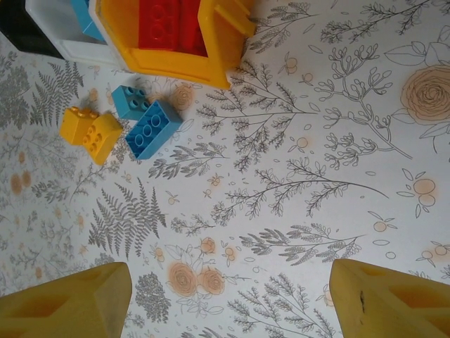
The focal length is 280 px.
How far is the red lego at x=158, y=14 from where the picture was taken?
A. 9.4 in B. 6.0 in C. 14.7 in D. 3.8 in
A
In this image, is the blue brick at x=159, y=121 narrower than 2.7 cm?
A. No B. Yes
A
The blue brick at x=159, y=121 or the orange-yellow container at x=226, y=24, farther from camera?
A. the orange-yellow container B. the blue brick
B
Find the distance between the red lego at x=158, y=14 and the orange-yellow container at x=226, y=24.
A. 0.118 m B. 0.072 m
B
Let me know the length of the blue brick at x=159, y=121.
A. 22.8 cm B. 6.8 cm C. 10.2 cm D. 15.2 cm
B
